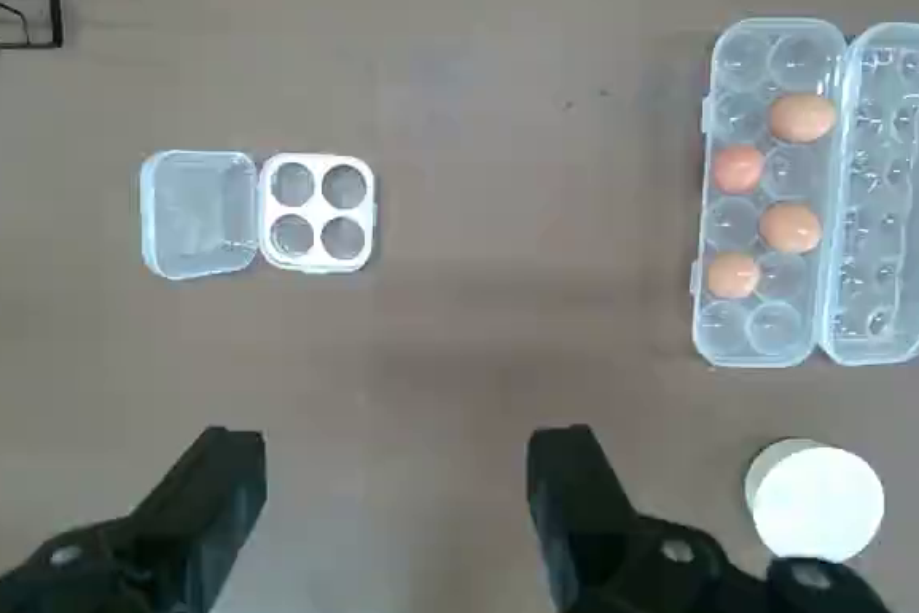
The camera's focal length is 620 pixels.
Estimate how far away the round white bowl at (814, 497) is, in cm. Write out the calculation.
Physical span ~ 12.8 cm
Edge pixels: (744, 492), (885, 508)
Apparent span = sqrt((885 - 744)**2 + (508 - 492)**2) = 142 px
Depth = focal length * physical span / apparent span = 620 * 12.8 / 142 = 55.9 cm
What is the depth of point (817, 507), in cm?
58.0
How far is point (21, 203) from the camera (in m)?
0.588
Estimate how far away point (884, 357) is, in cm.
57.3
